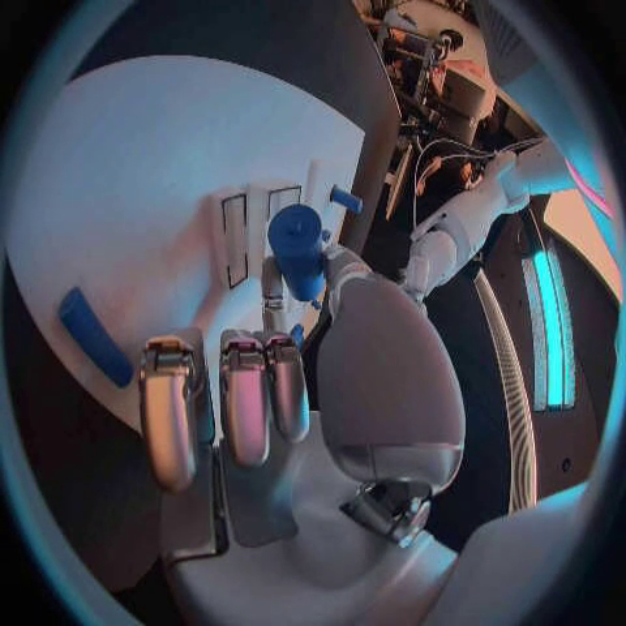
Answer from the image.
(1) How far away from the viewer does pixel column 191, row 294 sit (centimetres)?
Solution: 10.4 centimetres.
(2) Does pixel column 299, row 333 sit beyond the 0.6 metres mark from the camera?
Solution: Nope.
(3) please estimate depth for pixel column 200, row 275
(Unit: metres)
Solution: 0.105 metres.
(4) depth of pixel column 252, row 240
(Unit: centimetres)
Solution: 11.9 centimetres.
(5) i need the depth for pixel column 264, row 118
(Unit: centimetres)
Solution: 8.9 centimetres.
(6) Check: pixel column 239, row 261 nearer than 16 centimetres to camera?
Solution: Yep.
